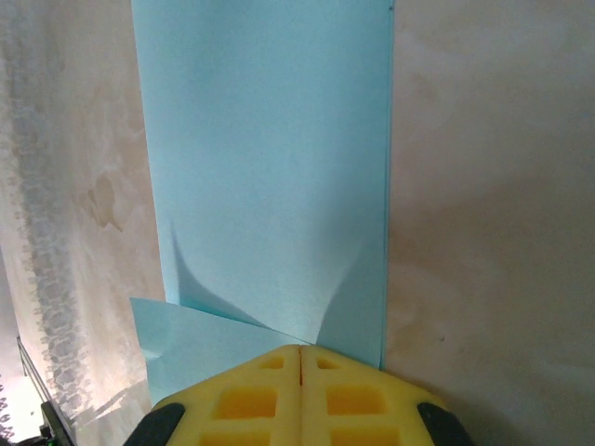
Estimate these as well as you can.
Distance of pixel [115, 413] from the lens?
[A] 14 centimetres [B] 25 centimetres [C] 4 centimetres [D] 8 centimetres
-> [B]
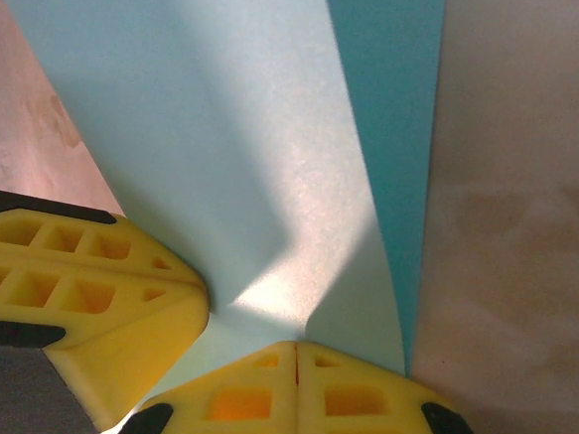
Distance of pixel [413, 296] from the lens?
[A] 4 centimetres [B] 7 centimetres
-> [B]
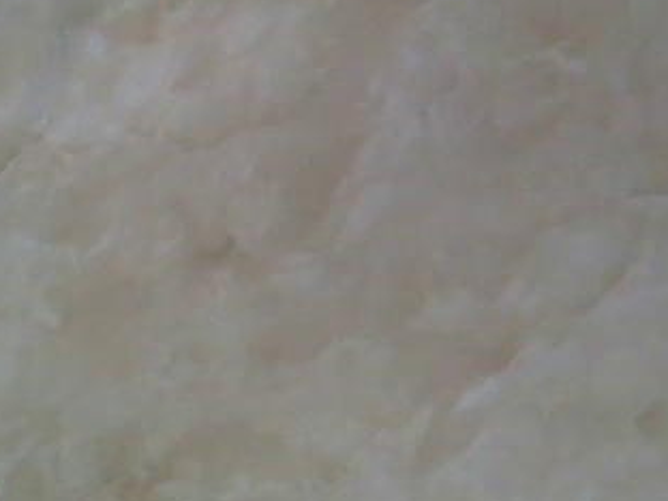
Distance of pixel [326, 215] from the lens?
[A] 68 centimetres [B] 31 centimetres [C] 146 centimetres [D] 314 centimetres
-> [B]
